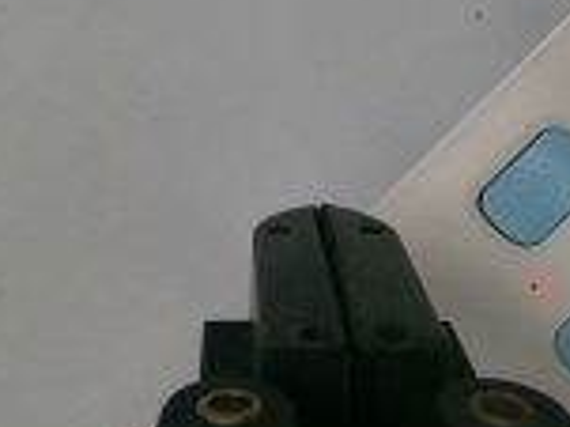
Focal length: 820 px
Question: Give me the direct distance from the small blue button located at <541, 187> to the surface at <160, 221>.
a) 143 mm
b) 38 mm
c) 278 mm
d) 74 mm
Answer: d

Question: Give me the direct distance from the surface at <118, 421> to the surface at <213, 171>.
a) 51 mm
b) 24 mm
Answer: a

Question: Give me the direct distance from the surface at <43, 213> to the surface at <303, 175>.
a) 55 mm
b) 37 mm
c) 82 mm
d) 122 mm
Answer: a

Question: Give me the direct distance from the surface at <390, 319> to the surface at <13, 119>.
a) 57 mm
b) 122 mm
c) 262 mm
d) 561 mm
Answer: b

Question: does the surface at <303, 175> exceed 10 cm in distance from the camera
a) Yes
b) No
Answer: a

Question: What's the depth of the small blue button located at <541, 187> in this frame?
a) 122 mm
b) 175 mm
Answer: a

